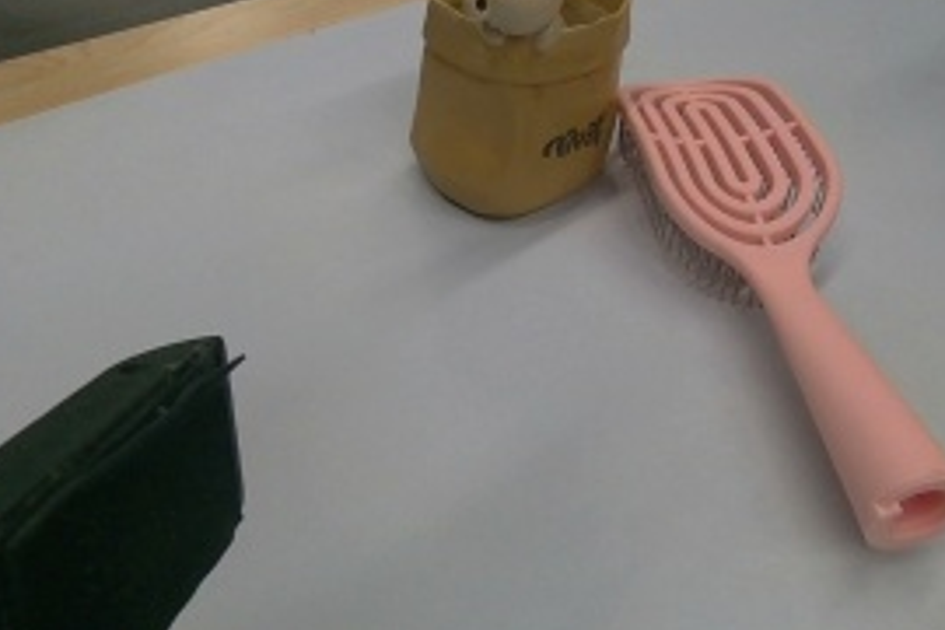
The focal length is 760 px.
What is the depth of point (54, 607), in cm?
6.2
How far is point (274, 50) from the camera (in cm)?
38.6
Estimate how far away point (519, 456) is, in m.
0.231
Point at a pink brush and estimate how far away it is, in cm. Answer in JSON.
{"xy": [722, 145], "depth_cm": 30.6}
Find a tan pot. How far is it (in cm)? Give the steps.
Pixel: (516, 99)
Opposite edges: (422, 73), (613, 97)
Apparent size = √((613 − 422)² + (97 − 73)²) = 193 px
Actual size ≈ 7.3 cm
Depth = focal length × actual size / apparent size = 760 × 7.3 / 193 = 28.7 cm
